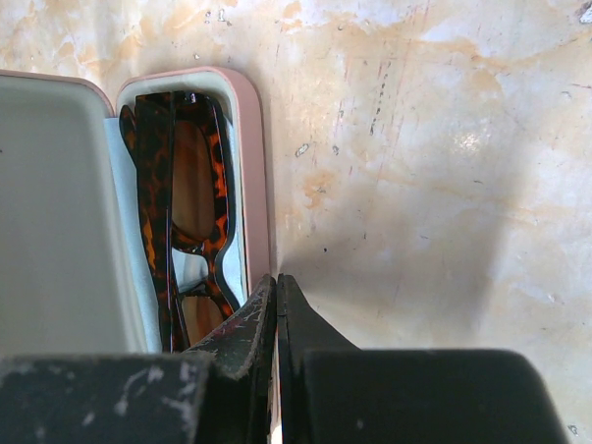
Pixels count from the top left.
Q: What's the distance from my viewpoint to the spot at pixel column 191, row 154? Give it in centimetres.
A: 15
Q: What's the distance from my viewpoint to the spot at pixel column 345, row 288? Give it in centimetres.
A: 14
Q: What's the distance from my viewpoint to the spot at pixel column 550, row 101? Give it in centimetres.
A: 10
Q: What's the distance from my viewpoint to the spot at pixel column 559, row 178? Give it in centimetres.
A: 10
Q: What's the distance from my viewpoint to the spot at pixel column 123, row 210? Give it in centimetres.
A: 16
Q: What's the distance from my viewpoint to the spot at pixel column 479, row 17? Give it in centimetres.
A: 10
